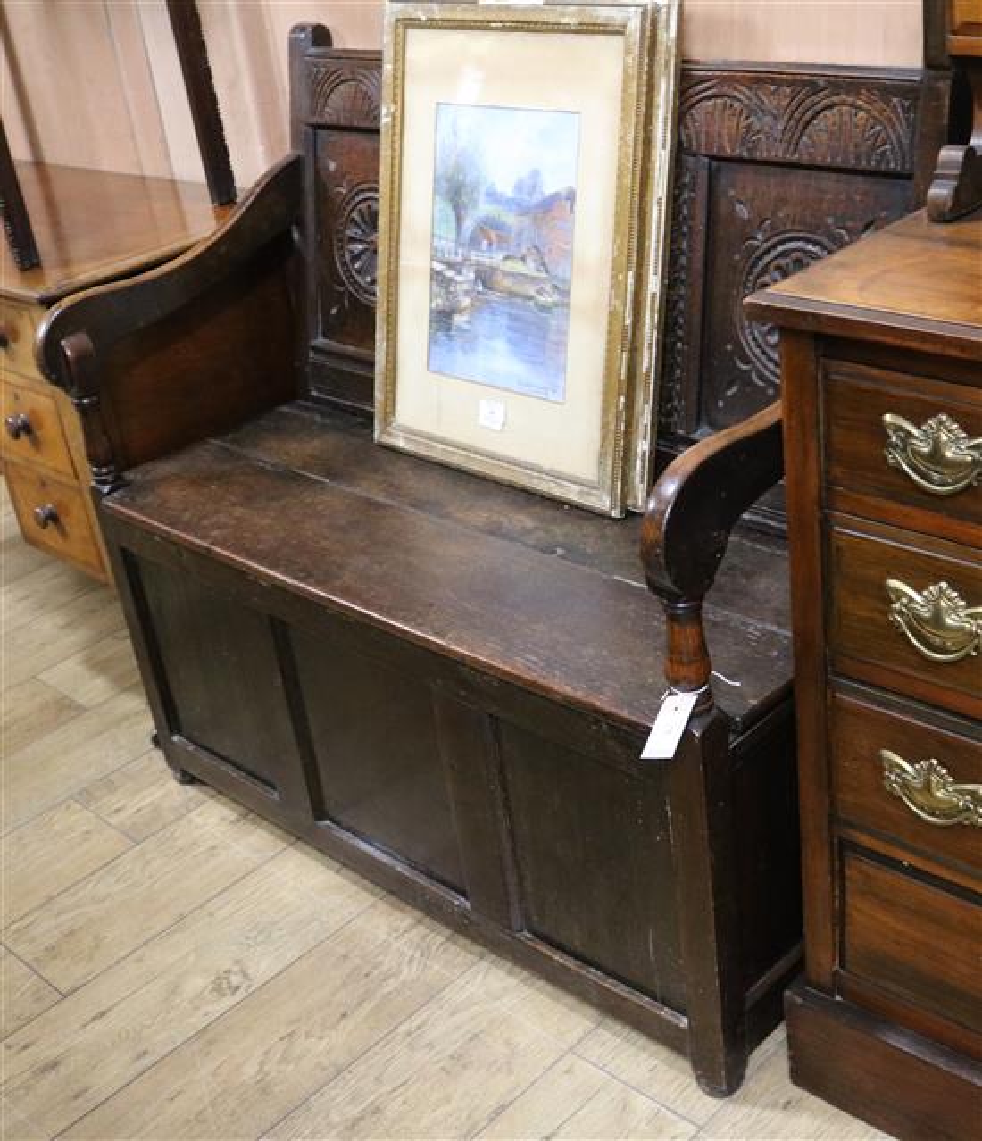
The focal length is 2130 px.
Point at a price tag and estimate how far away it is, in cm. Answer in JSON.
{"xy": [670, 725], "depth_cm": 266.2}
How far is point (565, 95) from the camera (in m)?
3.10
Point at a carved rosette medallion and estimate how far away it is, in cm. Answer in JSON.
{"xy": [765, 274], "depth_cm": 303.3}
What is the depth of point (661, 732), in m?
2.67
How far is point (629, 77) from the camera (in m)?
3.02
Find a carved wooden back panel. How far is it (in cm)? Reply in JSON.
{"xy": [722, 234], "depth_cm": 306.1}
